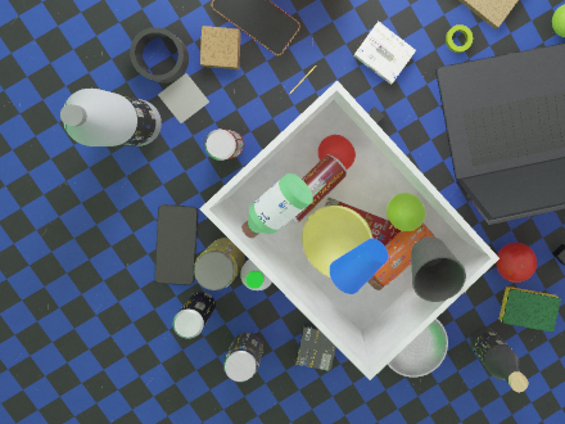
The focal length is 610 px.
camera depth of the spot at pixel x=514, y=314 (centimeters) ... 118.4
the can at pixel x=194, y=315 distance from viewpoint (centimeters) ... 111.3
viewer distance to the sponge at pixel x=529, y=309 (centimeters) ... 118.0
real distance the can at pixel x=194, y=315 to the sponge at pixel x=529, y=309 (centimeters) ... 65.6
